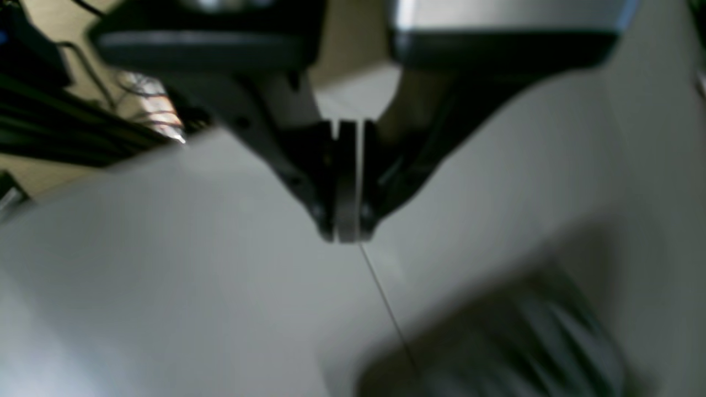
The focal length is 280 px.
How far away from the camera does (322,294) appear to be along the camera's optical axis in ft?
0.65

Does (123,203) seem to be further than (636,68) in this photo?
No

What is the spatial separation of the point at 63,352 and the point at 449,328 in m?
0.24

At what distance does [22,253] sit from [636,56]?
0.51 metres

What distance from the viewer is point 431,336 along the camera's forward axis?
0.726ft

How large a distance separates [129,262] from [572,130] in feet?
1.14

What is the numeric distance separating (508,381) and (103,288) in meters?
0.29

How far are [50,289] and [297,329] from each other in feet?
0.45

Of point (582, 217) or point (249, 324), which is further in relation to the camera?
point (582, 217)

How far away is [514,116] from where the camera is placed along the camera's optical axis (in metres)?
0.25

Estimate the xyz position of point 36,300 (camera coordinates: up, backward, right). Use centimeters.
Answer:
(-5.7, -15.6, -17.2)

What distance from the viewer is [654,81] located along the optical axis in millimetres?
295

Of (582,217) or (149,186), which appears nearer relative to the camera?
(149,186)

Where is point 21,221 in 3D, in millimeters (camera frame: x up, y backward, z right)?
(-13, -155, -181)

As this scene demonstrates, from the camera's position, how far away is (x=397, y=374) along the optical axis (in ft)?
0.70

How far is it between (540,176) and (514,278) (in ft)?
0.29

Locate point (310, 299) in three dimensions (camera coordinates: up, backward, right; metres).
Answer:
(-0.071, -0.196, -0.029)

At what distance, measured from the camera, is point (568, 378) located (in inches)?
9.87

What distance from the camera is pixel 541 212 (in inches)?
9.87

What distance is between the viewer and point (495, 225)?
239 mm

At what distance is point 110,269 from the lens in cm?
16.7
